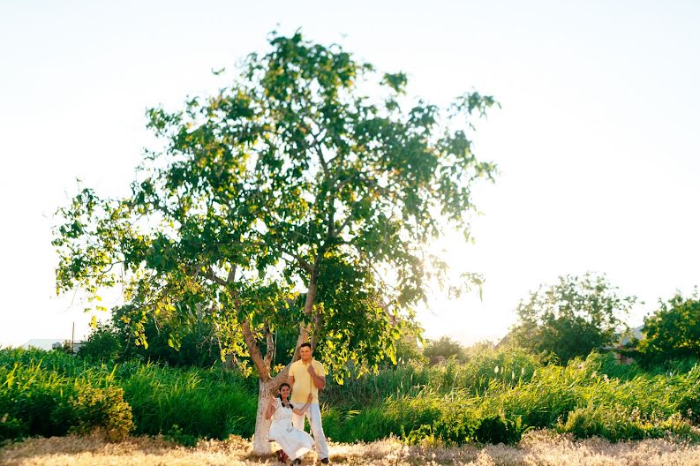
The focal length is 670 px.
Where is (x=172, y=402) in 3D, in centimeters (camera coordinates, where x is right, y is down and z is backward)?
(-420, 400, -1590)

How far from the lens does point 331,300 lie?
12.4m

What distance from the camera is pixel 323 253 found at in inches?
486

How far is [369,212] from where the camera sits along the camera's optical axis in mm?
11610

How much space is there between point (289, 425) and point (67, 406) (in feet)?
14.0

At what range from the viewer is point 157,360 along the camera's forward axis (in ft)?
90.8

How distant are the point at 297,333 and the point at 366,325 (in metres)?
1.74

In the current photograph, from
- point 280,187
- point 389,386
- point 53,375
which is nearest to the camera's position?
point 280,187

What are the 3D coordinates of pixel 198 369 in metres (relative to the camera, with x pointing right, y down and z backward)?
(-5.59, 5.02, -24.67)

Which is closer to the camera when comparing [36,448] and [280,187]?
[36,448]

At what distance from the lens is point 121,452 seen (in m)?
11.2

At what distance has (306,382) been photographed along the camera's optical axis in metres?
12.7

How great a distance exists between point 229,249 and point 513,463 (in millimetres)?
6235

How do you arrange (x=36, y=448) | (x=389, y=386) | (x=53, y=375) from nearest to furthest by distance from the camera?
(x=36, y=448)
(x=53, y=375)
(x=389, y=386)

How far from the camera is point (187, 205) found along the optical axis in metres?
13.2

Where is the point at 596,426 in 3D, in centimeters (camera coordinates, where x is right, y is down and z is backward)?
(569, 448, -1535)

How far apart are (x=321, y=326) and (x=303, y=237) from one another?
2.53m

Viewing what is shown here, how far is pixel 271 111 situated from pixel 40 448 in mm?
6715

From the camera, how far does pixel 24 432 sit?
11.9 m

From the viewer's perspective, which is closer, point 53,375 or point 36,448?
point 36,448

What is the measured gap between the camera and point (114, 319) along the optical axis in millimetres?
30463

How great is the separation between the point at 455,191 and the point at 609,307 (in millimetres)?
32501

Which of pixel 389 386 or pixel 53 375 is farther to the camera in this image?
pixel 389 386
